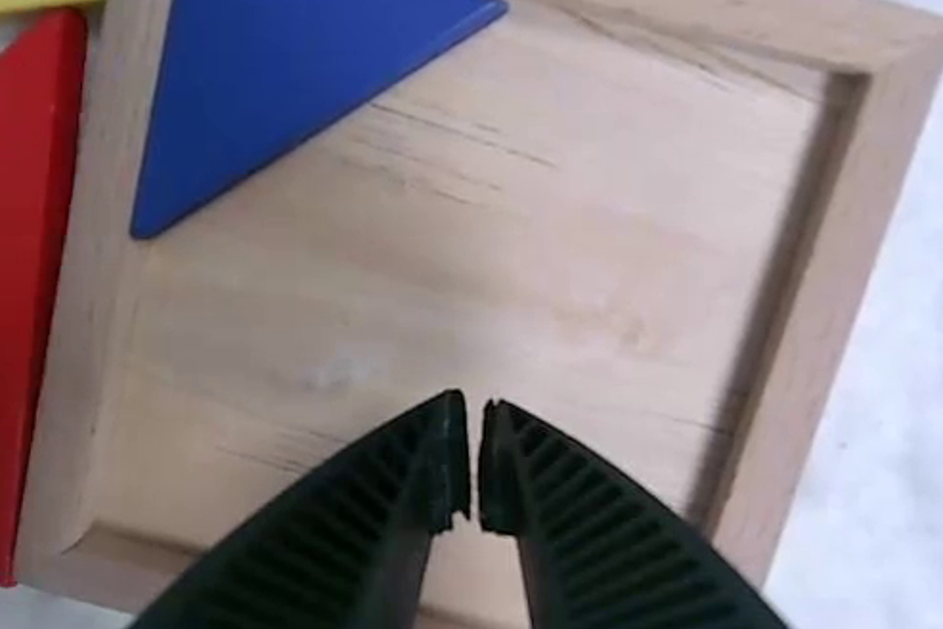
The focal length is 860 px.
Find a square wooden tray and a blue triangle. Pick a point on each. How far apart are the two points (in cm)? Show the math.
Square wooden tray: pixel (607, 220), depth ≈ 13.6 cm
Blue triangle: pixel (287, 33), depth ≈ 13.0 cm
Gap in the image plane ≈ 5.6 cm
Depth gap = 13.6 - 13.0 = 0.6 cm
Total distance = √(gap in the image plane² + depth gap²) = √(5.6² + 0.6²) = 5.6 cm
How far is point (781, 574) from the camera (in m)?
0.15
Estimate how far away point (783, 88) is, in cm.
13.2
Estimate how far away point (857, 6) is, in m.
0.13
